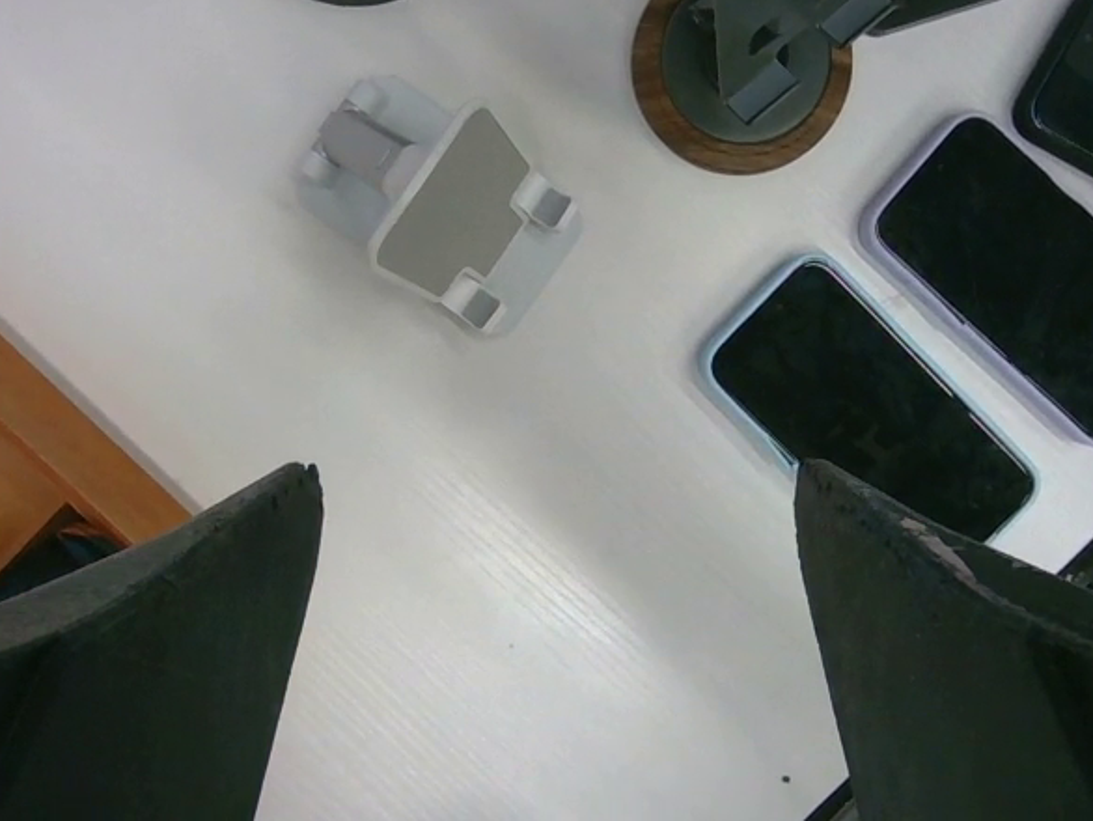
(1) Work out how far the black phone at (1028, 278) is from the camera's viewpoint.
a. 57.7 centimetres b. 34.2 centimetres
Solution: b
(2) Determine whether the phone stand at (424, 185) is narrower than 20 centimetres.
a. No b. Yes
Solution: b
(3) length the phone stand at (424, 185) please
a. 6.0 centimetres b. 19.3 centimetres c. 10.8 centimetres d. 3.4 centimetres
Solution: c
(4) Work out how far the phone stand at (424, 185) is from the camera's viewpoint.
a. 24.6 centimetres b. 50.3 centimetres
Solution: a
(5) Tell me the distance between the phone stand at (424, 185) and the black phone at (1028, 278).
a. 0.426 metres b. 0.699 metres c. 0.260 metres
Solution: c
